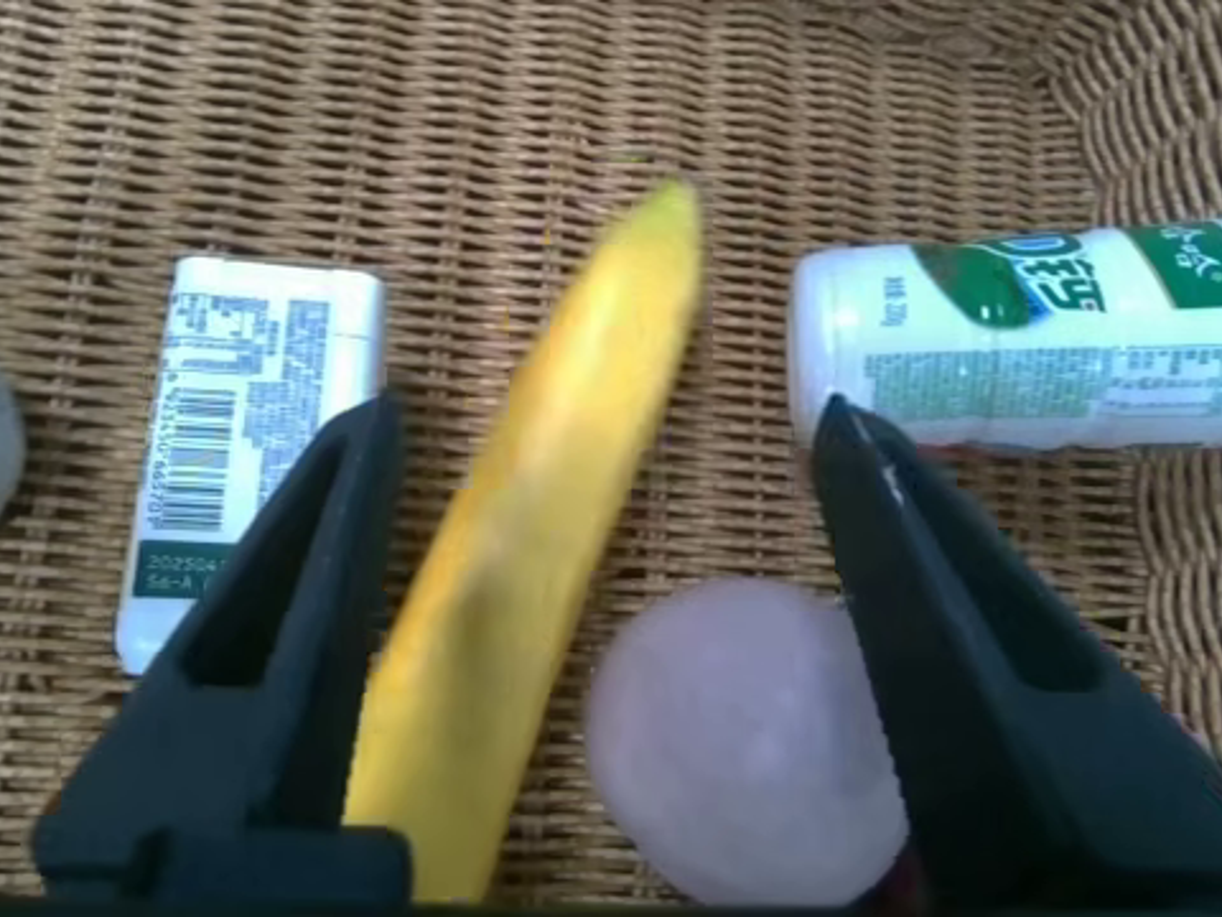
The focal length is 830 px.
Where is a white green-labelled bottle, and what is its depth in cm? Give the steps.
Position in the image: (1083, 332)
Edges: (1074, 236), (1080, 445)
Size in the image = sqrt((1080 - 1074)**2 + (445 - 236)**2) = 209 px
Actual size ~ 4.7 cm
Depth = focal length * actual size / size in the image = 830 * 4.7 / 209 = 18.7 cm
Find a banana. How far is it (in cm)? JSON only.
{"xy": [528, 533], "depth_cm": 17.4}
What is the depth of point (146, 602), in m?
0.145
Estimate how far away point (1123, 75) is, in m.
0.256
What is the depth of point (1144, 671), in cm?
23.4
